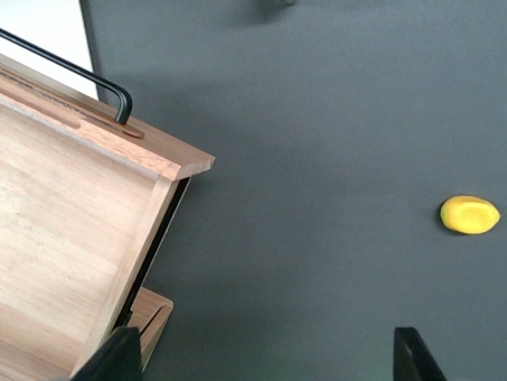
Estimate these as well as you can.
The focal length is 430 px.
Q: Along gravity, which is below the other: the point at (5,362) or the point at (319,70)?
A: The point at (319,70) is lower.
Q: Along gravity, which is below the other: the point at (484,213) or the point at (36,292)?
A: It's the point at (484,213).
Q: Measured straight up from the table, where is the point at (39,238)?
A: Its height is 21.0 centimetres.
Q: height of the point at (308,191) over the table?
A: Its height is 0.0 centimetres.
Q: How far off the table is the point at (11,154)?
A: It's 20.6 centimetres up.
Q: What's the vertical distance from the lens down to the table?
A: The camera is at 66.0 centimetres.
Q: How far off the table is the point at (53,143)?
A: It's 20.6 centimetres up.
